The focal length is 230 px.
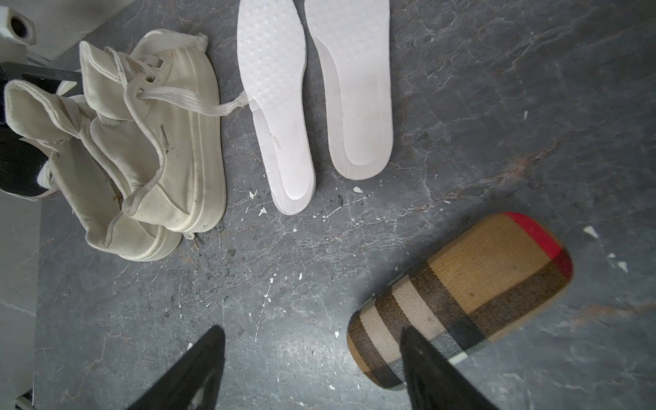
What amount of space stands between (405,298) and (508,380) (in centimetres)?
9.5

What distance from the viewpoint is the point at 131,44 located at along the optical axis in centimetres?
38.7

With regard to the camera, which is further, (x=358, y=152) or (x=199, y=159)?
(x=199, y=159)

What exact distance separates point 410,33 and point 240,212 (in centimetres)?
24.4

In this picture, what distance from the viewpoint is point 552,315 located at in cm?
16.0

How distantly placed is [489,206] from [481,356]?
0.11 m

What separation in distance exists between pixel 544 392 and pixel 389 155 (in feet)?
0.62

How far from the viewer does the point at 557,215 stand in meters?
0.16

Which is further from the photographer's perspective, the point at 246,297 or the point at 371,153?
the point at 246,297

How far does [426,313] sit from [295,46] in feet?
0.87

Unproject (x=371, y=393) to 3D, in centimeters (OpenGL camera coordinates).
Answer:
(5.0, -15.8, -20.7)

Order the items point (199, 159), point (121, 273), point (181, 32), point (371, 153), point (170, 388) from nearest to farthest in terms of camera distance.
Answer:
point (170, 388) < point (371, 153) < point (199, 159) < point (181, 32) < point (121, 273)

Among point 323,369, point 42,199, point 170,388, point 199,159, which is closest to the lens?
point 170,388

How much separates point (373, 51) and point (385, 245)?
6.55 inches

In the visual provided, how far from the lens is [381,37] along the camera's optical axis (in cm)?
20.9

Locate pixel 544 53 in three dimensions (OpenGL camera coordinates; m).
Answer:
(0.168, 0.104, -0.168)

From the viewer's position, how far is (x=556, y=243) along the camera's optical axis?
0.458ft

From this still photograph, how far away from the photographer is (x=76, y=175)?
0.859ft

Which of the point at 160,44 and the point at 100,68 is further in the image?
the point at 160,44

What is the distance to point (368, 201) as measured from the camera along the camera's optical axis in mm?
216

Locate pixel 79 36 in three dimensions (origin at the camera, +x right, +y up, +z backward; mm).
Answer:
(-492, 328, -477)

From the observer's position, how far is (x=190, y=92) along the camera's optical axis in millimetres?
244

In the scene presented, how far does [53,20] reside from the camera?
44.0cm
